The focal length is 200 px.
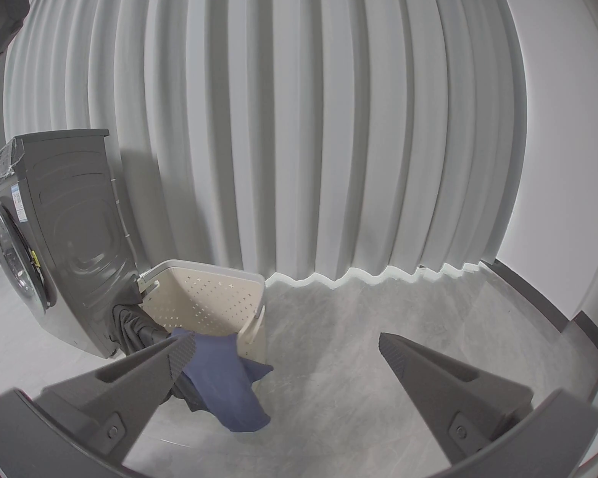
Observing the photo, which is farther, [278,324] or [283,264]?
[283,264]

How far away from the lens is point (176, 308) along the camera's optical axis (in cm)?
60.8

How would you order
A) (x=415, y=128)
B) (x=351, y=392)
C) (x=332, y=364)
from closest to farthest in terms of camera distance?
(x=351, y=392), (x=332, y=364), (x=415, y=128)

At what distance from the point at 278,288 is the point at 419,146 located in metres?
1.00

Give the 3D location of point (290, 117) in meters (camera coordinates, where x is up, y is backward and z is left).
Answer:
(0.486, -0.716, 0.029)

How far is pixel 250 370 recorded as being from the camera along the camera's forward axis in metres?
0.37

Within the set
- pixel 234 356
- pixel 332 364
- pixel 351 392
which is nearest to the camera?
pixel 234 356

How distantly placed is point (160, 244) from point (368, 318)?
3.638 ft

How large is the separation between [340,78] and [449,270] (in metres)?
1.26

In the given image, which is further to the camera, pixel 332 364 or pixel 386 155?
pixel 386 155

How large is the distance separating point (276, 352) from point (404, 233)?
0.86 metres

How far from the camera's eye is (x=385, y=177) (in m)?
0.85

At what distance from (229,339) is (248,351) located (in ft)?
0.37

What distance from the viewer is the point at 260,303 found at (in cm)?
44.6

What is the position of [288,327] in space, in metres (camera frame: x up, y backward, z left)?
(-0.367, -0.787, 0.041)

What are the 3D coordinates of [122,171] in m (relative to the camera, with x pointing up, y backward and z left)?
(0.321, -0.696, 0.828)

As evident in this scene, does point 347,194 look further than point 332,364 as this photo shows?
Yes

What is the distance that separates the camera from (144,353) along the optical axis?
6.3 cm

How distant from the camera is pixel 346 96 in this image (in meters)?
0.67

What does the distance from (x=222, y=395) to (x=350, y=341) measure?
0.55m

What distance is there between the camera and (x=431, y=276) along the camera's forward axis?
1.10 m

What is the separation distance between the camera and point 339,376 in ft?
1.93

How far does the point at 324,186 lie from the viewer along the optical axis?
0.88 meters
